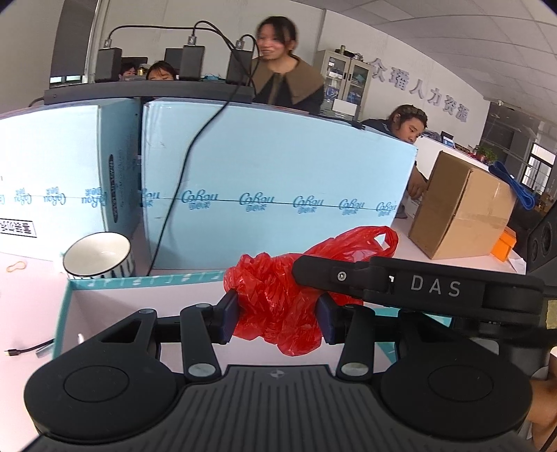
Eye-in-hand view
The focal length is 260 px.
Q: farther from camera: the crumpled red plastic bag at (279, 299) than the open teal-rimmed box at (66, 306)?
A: No
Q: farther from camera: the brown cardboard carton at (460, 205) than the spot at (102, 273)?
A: Yes
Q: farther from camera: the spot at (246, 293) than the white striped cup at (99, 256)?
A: No
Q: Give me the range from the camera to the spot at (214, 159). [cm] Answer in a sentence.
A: The range from the camera to the spot at (214, 159) is 33.9 cm.
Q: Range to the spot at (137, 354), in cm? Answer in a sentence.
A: Seen from the camera, the spot at (137, 354) lies at a depth of 6.1 cm.
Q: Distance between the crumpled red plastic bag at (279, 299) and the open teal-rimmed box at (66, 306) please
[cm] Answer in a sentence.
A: The direct distance between the crumpled red plastic bag at (279, 299) and the open teal-rimmed box at (66, 306) works out to 21.4 cm.
